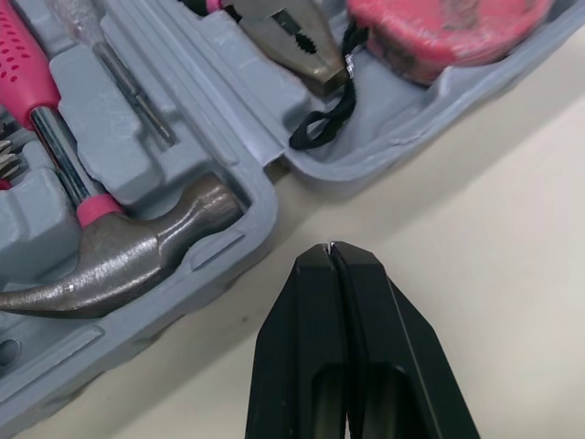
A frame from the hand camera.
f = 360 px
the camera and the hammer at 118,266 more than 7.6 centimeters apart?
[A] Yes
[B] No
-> [A]
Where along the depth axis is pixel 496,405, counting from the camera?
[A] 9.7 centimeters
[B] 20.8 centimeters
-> [A]
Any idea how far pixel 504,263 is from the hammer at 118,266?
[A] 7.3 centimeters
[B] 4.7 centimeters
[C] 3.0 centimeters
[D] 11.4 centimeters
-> [D]
